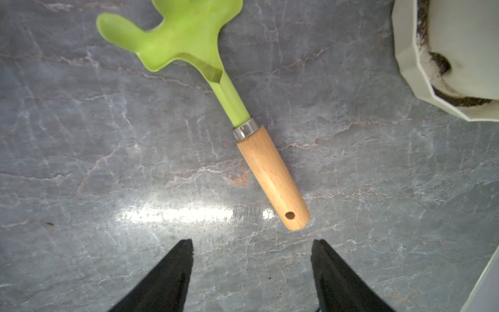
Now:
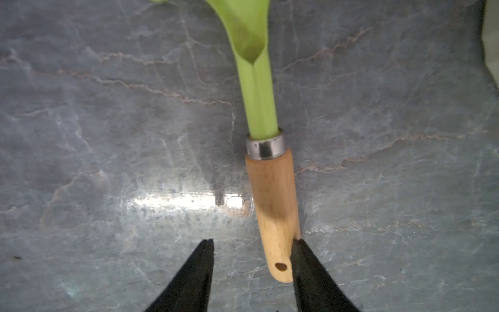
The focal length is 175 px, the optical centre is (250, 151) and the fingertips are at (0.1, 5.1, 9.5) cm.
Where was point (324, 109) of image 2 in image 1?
[300, 100]
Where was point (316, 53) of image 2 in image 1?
[294, 63]
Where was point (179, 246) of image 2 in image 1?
[190, 212]
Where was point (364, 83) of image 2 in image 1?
[326, 83]
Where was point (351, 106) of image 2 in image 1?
[319, 99]
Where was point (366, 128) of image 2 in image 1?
[330, 115]
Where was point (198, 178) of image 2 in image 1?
[210, 151]
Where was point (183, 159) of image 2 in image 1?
[200, 136]
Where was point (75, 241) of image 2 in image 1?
[104, 207]
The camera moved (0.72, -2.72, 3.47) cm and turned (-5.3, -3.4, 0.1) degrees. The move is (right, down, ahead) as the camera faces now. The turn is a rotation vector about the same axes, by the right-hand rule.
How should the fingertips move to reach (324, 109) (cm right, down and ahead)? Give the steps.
Same point in image 1: (300, 100)
Lens distortion: small
With the camera's turn undone = (300, 100) rotated by (5.3, 3.4, -0.1) degrees = (313, 81)
Shift in y = 81 − 109 = -28 px
Pixels from centre = 81 − 151 = -70 px
Depth = (focal length × move down − pixels from centre × move ahead) ÷ shift = (175 × (-2.72) − (-70) × 3.47) ÷ (-28) = (-476 − (-242.9)) ÷ (-28) = -233.1 ÷ (-28) = 8.3 cm
Right of the camera = (x − centre x) × depth ÷ focal length = (324 − 250) × 8.3 ÷ 175 = 3.5 cm
Down from the camera = (y − centre y) × depth ÷ focal length = (109 − 151) × 8.3 ÷ 175 = -2.0 cm
From the fingertips = (right, down, depth) − fingertips = (3.5, -2.0, 8.3) − (0.1, 5.1, 9.5) = (3.4, -7.1, -1.2) cm
Between the fingers? no
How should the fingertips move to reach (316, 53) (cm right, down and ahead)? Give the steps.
Same point in image 1: (294, 63)
Lens distortion: small, but non-square pixels can throw off triangulation
Estimated depth ≈ 8.0 cm
Right of the camera ≈ 3.0 cm
Down from the camera ≈ -4.2 cm
From the fingertips = (right, down, depth) − fingertips = (3.0, -4.2, 8.0) − (0.1, 5.1, 9.5) = (2.9, -9.3, -1.5) cm
Between the fingers? no
